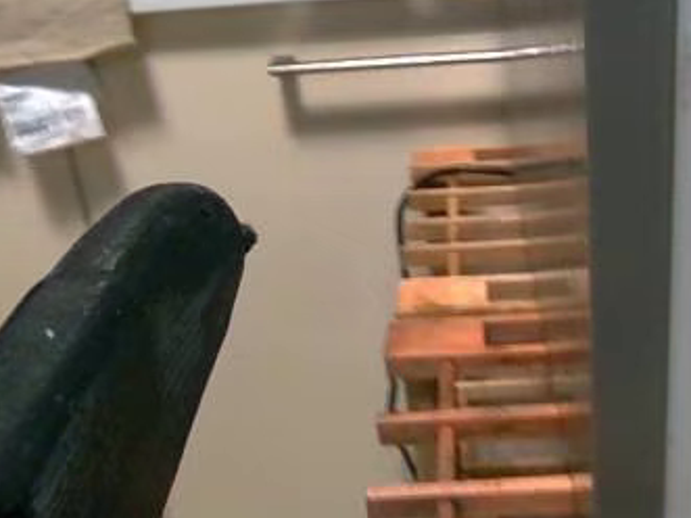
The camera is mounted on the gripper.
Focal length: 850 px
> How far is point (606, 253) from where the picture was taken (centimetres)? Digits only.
23.6
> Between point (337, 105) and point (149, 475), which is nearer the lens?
point (149, 475)
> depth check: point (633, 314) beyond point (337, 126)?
no
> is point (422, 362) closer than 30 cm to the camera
no
